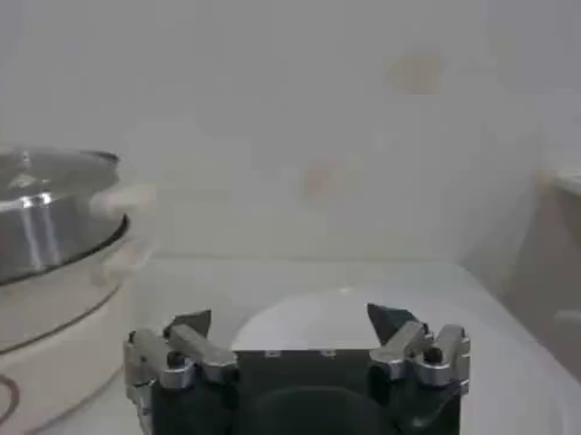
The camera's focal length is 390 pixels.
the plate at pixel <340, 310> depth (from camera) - 51.5 cm
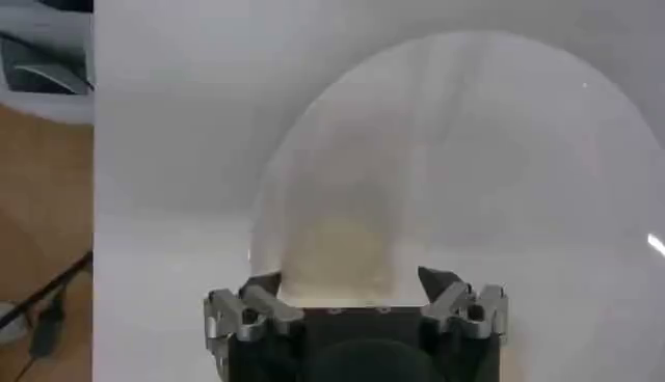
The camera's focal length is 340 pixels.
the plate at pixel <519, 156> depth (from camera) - 24.8 cm
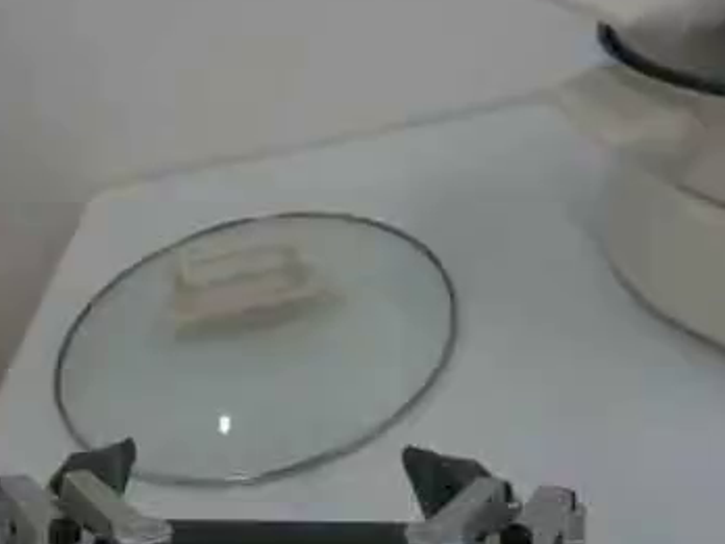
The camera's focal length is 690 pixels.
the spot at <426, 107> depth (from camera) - 70.4 cm
